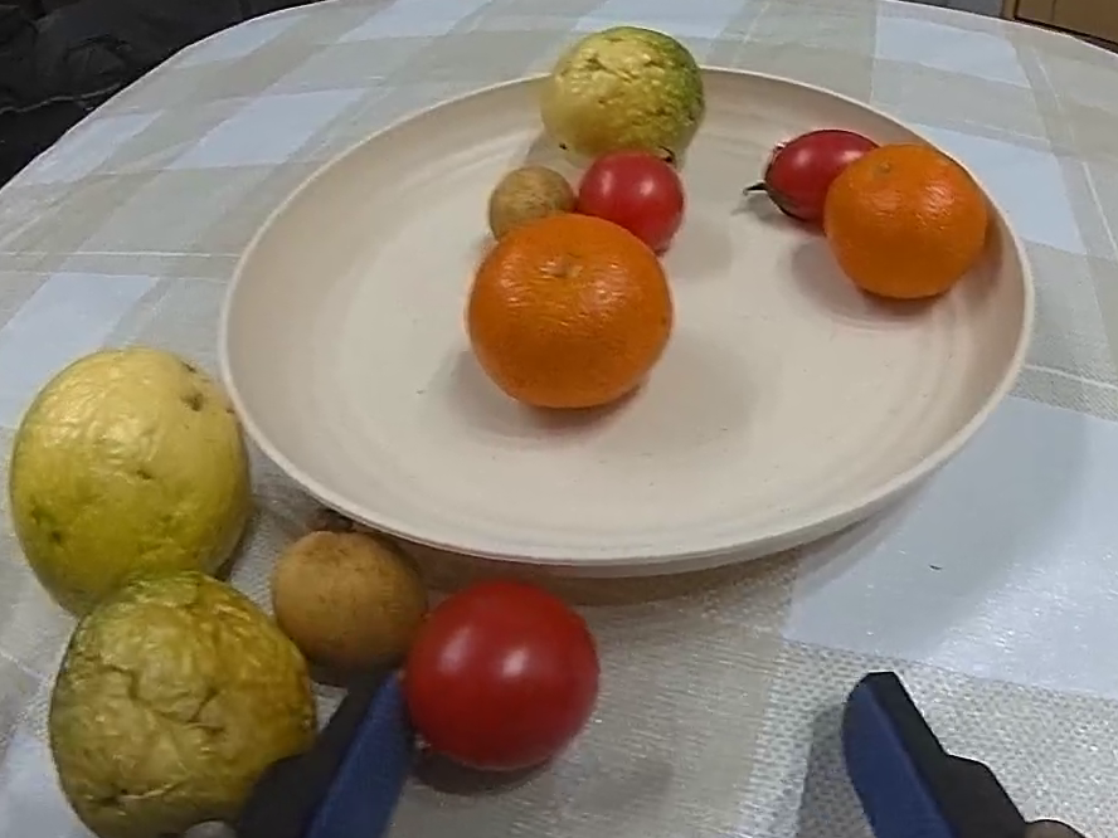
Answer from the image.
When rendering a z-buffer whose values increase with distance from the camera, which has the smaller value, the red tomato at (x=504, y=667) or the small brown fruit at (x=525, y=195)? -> The red tomato
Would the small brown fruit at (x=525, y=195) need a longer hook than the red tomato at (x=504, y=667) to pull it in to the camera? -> Yes
